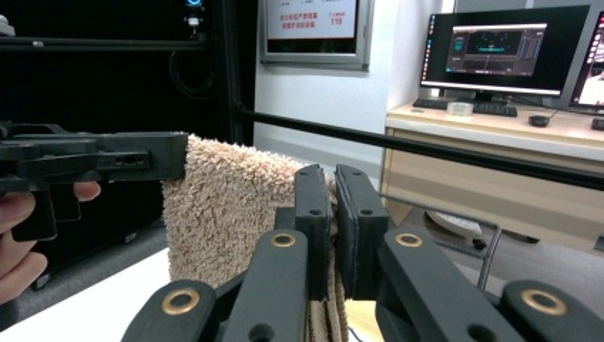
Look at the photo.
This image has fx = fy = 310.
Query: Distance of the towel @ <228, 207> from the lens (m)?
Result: Approximately 0.17 m.
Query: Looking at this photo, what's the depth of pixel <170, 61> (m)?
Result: Approximately 1.39 m.
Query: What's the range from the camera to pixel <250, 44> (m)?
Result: Approximately 1.38 m.
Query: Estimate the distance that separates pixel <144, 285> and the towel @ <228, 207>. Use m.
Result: Approximately 0.48 m.
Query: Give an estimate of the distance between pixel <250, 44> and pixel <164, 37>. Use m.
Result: Approximately 0.38 m.
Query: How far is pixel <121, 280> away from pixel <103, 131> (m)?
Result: Approximately 0.95 m.
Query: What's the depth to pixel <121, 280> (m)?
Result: Approximately 0.56 m.
